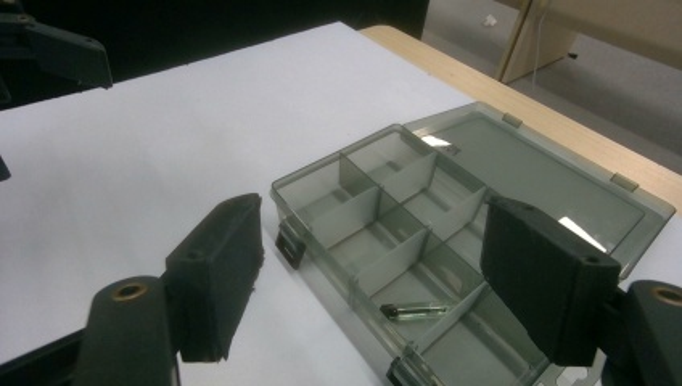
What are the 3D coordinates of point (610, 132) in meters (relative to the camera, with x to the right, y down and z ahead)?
(1.094, -0.244, 1.404)

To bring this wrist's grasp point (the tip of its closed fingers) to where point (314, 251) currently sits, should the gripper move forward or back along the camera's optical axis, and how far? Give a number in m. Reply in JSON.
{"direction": "forward", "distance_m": 0.116}

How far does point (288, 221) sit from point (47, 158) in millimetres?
259

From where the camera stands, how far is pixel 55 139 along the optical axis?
0.344 meters

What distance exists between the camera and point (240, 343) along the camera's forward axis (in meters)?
0.217

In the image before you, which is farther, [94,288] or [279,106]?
[279,106]

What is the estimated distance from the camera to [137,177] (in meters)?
0.312

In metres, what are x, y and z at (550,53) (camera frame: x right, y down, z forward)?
(1.040, -0.687, 1.713)

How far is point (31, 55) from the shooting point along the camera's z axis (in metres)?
0.190

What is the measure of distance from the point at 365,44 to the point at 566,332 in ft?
1.633

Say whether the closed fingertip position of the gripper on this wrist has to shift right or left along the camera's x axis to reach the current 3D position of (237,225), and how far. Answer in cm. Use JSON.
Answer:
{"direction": "left", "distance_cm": 2.9}

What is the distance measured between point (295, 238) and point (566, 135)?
13.86 inches

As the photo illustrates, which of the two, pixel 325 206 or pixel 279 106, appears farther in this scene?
pixel 279 106

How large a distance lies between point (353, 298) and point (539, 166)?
0.751 feet

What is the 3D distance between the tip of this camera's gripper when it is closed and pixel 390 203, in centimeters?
14.3

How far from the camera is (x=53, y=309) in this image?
22.9cm

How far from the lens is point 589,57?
6.038 ft

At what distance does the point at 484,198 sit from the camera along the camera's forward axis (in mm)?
266

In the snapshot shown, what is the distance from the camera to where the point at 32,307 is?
9.03 inches

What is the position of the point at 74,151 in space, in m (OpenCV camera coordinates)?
(-0.254, -0.039, 0.332)

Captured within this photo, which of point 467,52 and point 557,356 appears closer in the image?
point 557,356

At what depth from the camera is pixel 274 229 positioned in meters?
0.278

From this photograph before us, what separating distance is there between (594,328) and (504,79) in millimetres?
1786

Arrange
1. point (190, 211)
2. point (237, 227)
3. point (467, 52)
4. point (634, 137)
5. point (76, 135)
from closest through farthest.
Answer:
point (237, 227) → point (190, 211) → point (76, 135) → point (634, 137) → point (467, 52)

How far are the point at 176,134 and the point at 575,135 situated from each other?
1.453ft

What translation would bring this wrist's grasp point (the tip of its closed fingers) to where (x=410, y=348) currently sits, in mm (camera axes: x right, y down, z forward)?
(27, 72, 64)

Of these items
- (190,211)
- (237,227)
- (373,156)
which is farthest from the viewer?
(373,156)
